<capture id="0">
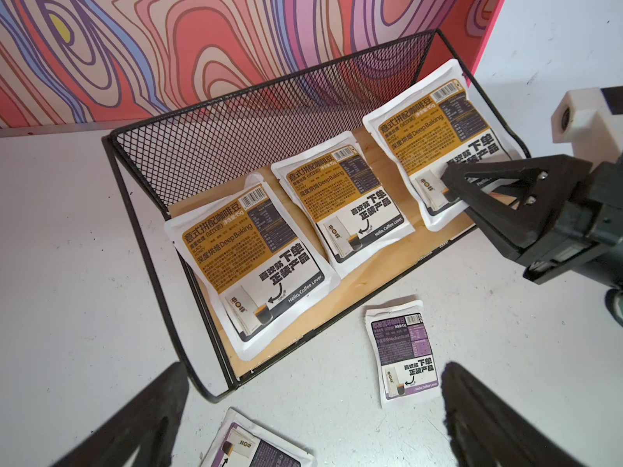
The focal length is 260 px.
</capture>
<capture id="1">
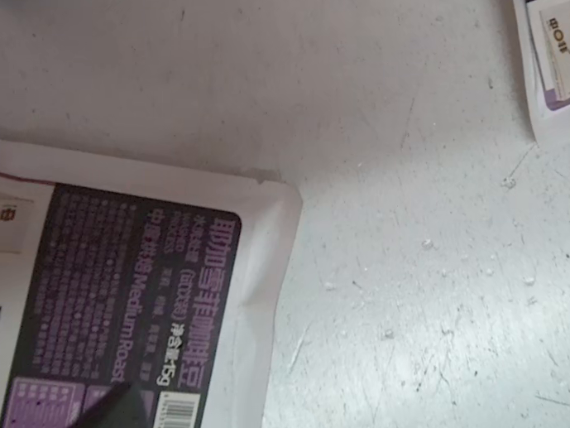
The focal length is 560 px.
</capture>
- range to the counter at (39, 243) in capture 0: 14.3 inches
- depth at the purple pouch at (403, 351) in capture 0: 14.6 inches
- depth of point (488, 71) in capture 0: 12.3 inches
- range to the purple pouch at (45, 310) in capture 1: 7.6 inches
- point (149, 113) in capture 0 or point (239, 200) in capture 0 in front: Point (239, 200) in capture 0
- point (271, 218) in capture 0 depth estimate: 8.7 inches
